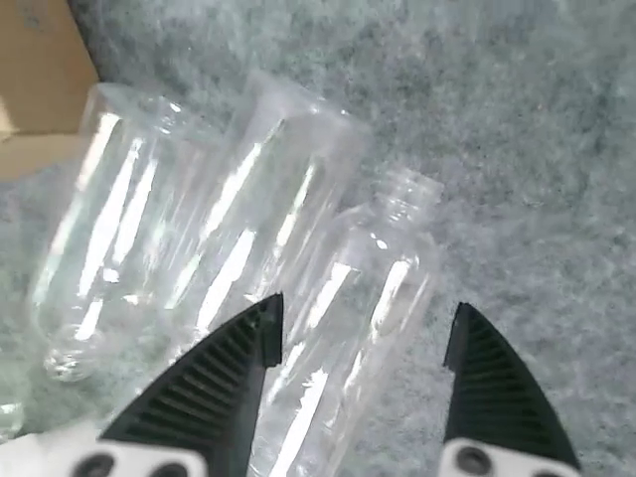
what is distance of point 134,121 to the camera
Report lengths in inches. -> 6.5 in.
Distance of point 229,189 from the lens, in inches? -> 6.7 in.
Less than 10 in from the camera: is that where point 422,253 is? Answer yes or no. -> Yes.
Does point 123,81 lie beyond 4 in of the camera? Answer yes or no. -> Yes.
